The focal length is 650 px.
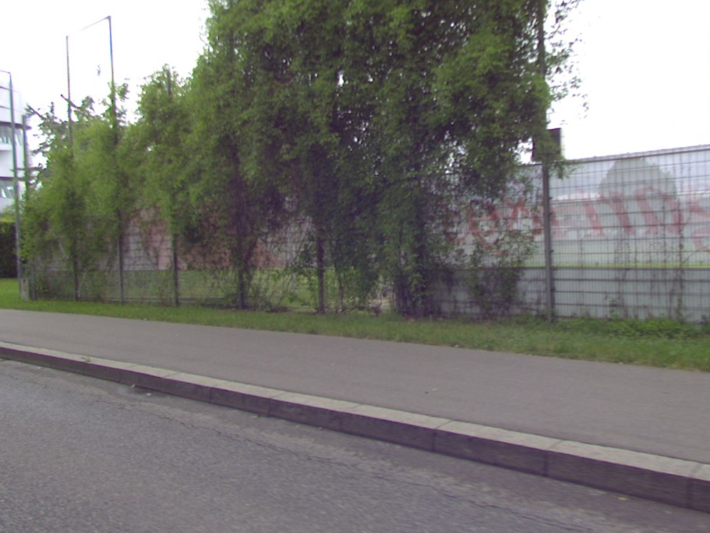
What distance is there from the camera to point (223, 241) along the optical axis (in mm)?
14718

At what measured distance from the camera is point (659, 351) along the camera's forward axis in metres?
7.48

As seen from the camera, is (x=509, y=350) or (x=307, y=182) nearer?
(x=509, y=350)

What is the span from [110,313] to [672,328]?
13.6m

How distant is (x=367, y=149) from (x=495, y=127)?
2.95 metres

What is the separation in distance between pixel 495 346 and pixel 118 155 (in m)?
12.9

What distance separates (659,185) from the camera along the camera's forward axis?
951 centimetres

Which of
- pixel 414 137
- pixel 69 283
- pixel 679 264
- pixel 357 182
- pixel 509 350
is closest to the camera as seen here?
pixel 509 350

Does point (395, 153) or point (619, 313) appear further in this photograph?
point (395, 153)

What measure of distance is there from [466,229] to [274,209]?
4709mm

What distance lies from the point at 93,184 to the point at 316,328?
1118cm

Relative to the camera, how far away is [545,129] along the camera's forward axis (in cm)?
1013

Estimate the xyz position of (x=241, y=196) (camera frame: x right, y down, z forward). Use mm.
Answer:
(-2567, -1551, 14718)

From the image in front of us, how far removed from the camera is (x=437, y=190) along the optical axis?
11758 mm

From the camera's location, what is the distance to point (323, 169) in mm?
12970

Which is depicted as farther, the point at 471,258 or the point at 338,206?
the point at 338,206

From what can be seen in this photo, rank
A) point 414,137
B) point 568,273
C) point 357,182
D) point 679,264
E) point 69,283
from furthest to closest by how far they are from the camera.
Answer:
point 69,283
point 357,182
point 414,137
point 568,273
point 679,264

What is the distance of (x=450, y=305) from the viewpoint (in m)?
11.8

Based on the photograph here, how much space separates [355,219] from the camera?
12775 mm

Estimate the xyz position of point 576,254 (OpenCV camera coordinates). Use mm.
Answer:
(3573, -183, 10359)

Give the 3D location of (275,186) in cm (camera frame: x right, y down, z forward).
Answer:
(-168, -164, 1363)

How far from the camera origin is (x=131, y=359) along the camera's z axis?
9334mm

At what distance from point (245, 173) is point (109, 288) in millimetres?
7873
